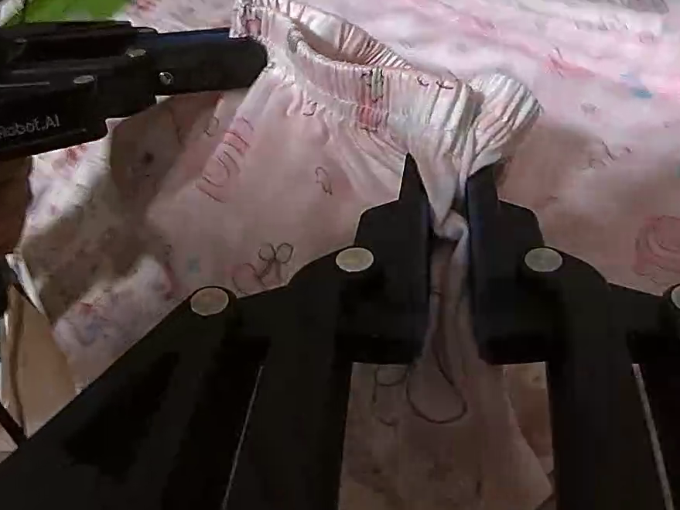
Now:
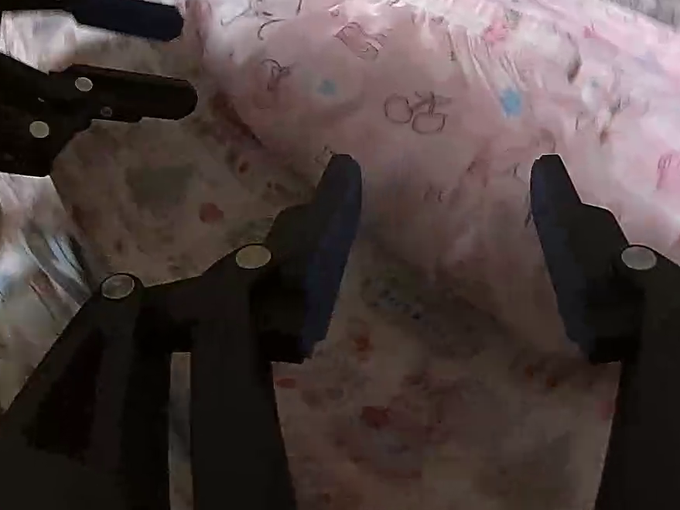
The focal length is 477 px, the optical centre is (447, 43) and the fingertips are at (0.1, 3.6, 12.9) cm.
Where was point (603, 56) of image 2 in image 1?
[574, 93]
